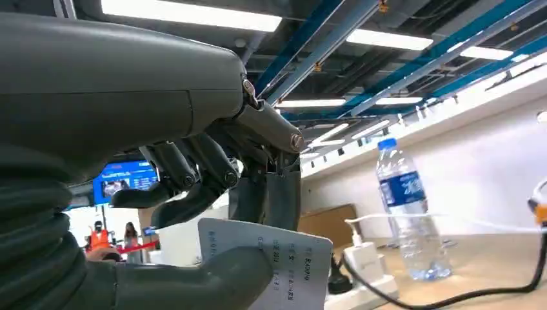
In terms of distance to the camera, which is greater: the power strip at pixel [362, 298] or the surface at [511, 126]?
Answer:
The surface at [511, 126].
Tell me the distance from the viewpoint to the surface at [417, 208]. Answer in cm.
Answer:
43.1cm.
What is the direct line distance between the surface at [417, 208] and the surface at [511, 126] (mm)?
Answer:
288mm.
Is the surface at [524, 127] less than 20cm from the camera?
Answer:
No.
